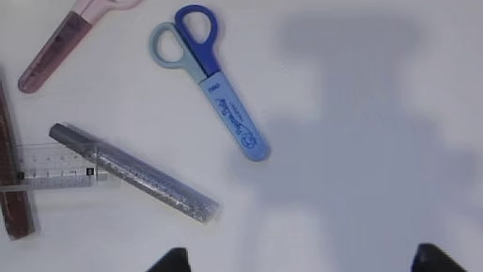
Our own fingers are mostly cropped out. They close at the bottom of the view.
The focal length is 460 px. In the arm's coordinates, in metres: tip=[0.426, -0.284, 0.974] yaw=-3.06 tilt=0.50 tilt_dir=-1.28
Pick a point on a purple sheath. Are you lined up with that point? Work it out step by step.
Purple sheath: pixel (80, 20)
Where the gripper would land: (324, 215)
Offset right in the picture ≈ -0.177 m
Offset up in the picture ≈ 0.143 m
Picture right, in the arm's axes = (cos(yaw), sin(yaw)) = (cos(-3.06), sin(-3.06)) = (-0.997, -0.082)
Picture up, in the arm's axes = (-sin(yaw), cos(yaw)) = (0.082, -0.997)
Move = offset right × picture right + offset up × picture up = -0.177 × (-0.997, -0.082) + 0.143 × (0.082, -0.997) = (0.188, -0.128) m
New position = tip + move = (0.426, -0.284) + (0.188, -0.128) = (0.614, -0.412) m
Distance to move = √(0.188² + (-0.128)²) = 0.227 m
Lined up (within 0.02 m)? 0.227 ≥ 0.02, so no
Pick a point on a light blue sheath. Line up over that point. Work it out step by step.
Light blue sheath: pixel (211, 81)
Where the gripper would land: (324, 215)
Offset right in the picture ≈ -0.078 m
Offset up in the picture ≈ 0.094 m
Picture right, in the arm's axes = (cos(yaw), sin(yaw)) = (cos(-3.06), sin(-3.06)) = (-0.997, -0.082)
Picture up, in the arm's axes = (-sin(yaw), cos(yaw)) = (0.082, -0.997)
Move = offset right × picture right + offset up × picture up = -0.078 × (-0.997, -0.082) + 0.094 × (0.082, -0.997) = (0.085, -0.087) m
New position = tip + move = (0.426, -0.284) + (0.085, -0.087) = (0.511, -0.371) m
Distance to move = √(0.085² + (-0.087)²) = 0.122 m
Lined up to begin with (within 0.02 m)? 0.122 ≥ 0.02, so no
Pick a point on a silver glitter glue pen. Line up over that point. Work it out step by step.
Silver glitter glue pen: pixel (132, 172)
Where the gripper would land: (324, 215)
Offset right in the picture ≈ -0.131 m
Offset up in the picture ≈ 0.030 m
Picture right, in the arm's axes = (cos(yaw), sin(yaw)) = (cos(-3.06), sin(-3.06)) = (-0.997, -0.082)
Picture up, in the arm's axes = (-sin(yaw), cos(yaw)) = (0.082, -0.997)
Move = offset right × picture right + offset up × picture up = -0.131 × (-0.997, -0.082) + 0.030 × (0.082, -0.997) = (0.133, -0.019) m
New position = tip + move = (0.426, -0.284) + (0.133, -0.019) = (0.559, -0.303) m
Distance to move = √(0.133² + (-0.019)²) = 0.134 m
Lined up to begin with (within 0.02 m)? 0.134 ≥ 0.02, so no
